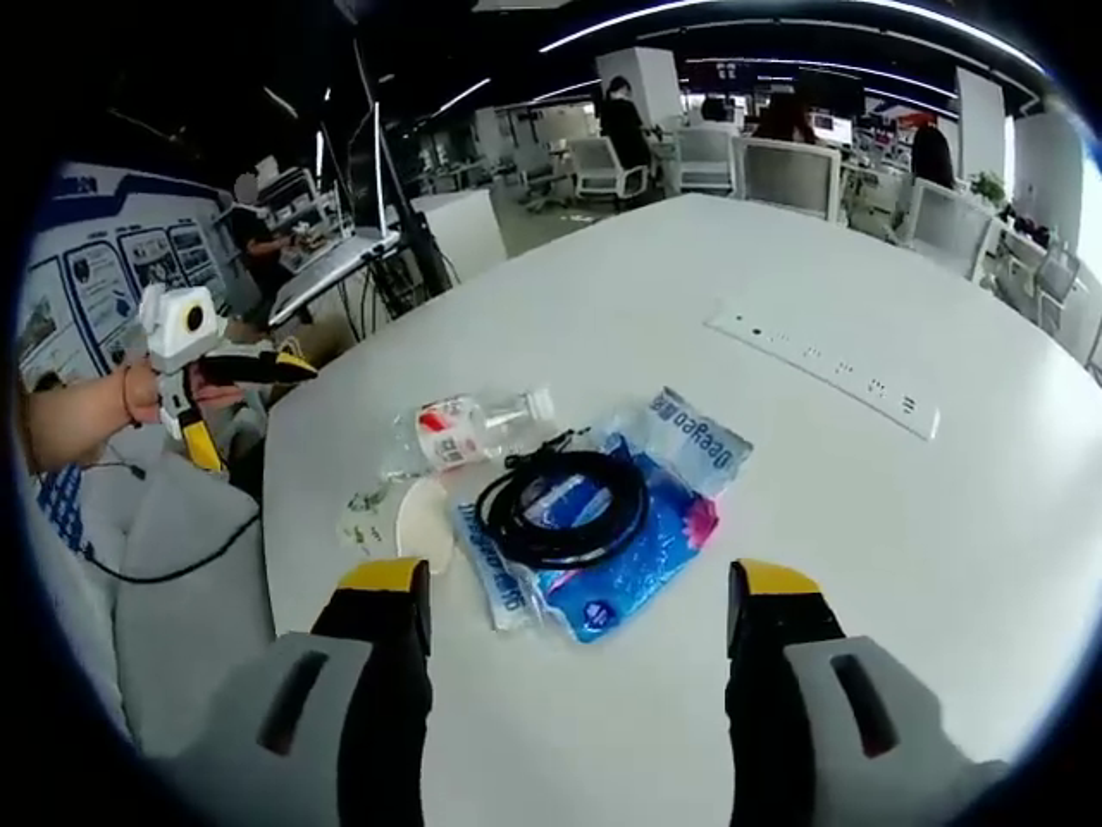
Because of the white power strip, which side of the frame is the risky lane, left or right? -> Right
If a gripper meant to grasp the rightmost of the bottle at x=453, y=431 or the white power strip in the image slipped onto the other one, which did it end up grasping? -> The bottle
